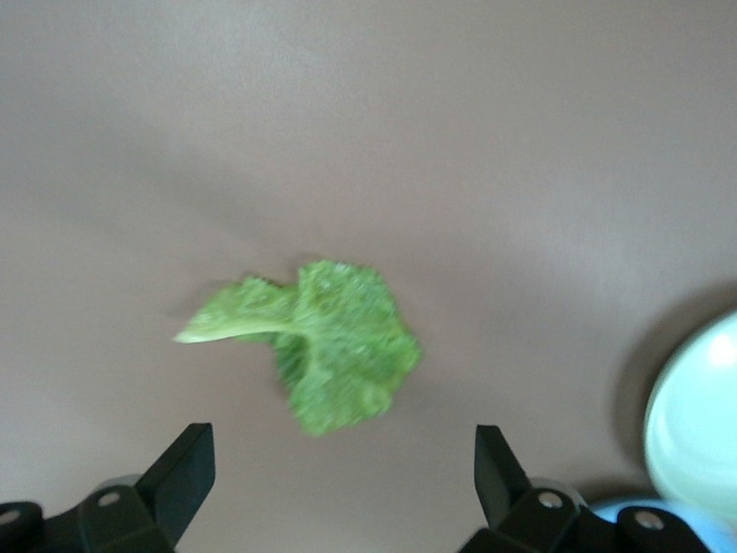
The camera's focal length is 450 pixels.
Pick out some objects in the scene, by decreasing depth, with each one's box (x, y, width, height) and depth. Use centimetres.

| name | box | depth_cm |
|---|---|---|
| light green bowl | [645, 313, 92, 211] | 35.9 |
| green lettuce leaf | [175, 260, 246, 175] | 32.7 |

